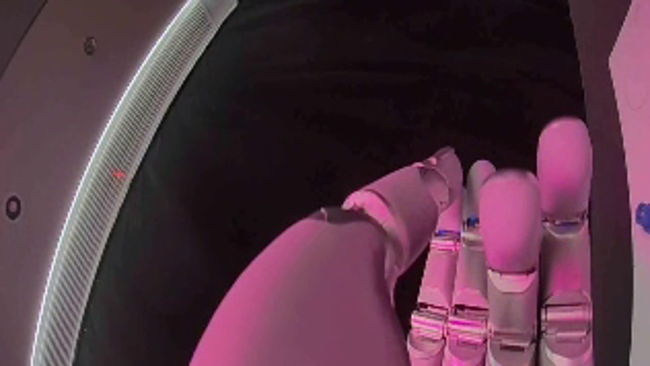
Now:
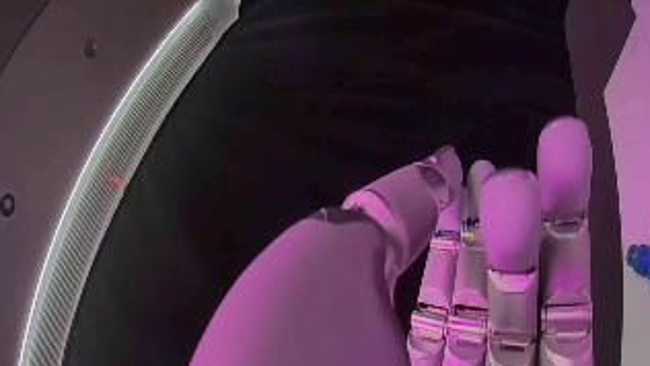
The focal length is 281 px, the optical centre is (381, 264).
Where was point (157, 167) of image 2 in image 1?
[161, 159]
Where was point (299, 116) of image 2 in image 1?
[302, 98]
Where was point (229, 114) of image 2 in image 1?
[231, 101]
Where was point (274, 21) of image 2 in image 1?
[273, 7]
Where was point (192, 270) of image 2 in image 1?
[201, 258]
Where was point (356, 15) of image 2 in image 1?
out of view
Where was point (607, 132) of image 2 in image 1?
[613, 99]
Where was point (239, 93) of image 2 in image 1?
[241, 80]
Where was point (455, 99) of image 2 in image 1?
[458, 75]
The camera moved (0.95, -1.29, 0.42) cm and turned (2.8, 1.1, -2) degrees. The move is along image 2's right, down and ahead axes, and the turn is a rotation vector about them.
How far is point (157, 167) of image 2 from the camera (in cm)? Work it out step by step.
In image 1: (161, 159)
Lens distortion: too large to triangulate
Depth by eye ≈ 86.5 cm
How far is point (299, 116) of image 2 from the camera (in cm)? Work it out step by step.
In image 1: (302, 98)
Lens distortion: too large to triangulate
Depth by eye ≈ 84.7 cm
